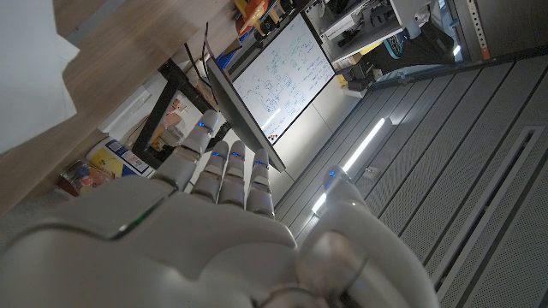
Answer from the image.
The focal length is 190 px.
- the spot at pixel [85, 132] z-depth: 0.395 meters
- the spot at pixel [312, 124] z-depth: 2.542 meters
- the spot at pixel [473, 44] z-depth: 1.507 meters
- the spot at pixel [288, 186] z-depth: 2.565 meters
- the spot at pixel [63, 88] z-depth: 0.132 meters
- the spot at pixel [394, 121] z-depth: 2.017 meters
